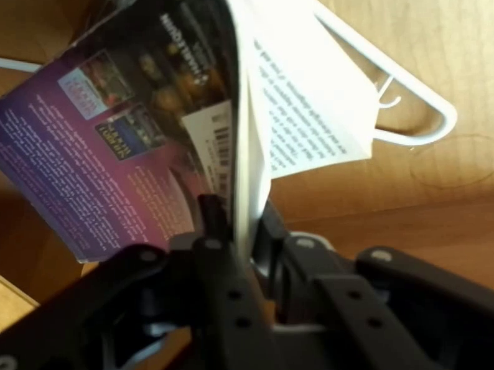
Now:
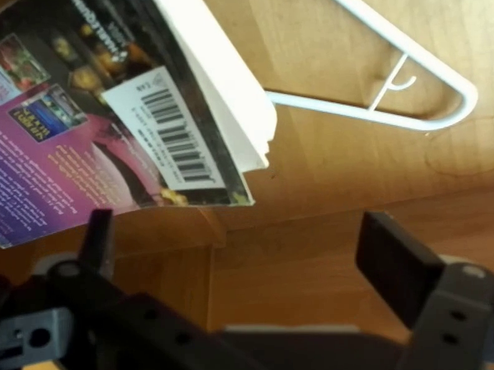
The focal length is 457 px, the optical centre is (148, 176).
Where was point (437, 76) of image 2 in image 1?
[419, 96]
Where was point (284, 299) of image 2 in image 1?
hidden
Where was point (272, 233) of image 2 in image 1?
hidden
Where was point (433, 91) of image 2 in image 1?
[417, 110]
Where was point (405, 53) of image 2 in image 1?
[391, 75]
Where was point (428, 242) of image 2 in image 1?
[413, 249]
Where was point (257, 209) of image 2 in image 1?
hidden
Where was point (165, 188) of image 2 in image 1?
moved
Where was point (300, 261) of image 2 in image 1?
hidden
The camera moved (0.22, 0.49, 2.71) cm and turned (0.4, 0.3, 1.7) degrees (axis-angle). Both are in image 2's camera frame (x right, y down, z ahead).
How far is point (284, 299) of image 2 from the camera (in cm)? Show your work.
Match in image 1: hidden, so can't triangulate
Depth ≈ 37.0 cm
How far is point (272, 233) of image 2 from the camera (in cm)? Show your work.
Match in image 1: hidden, so can't triangulate
Depth ≈ 41.5 cm
